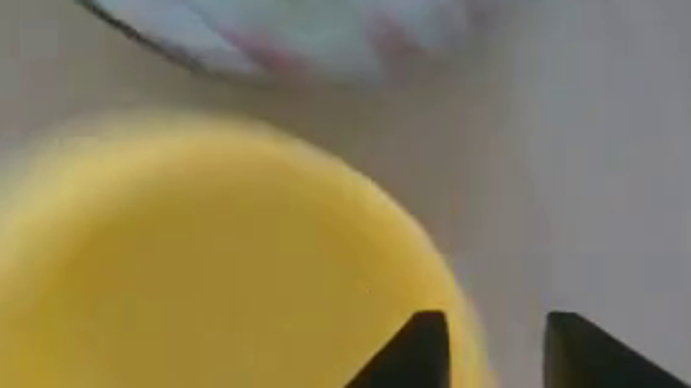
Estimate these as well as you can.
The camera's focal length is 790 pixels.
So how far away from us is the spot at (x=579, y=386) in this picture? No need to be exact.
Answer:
approx. 3 inches
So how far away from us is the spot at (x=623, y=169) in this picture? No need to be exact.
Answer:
approx. 10 inches
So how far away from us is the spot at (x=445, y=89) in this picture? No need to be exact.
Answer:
approx. 11 inches
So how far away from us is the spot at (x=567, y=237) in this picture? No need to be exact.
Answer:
approx. 10 inches
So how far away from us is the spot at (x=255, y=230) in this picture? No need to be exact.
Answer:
approx. 9 inches
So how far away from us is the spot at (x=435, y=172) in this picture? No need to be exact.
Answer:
approx. 10 inches
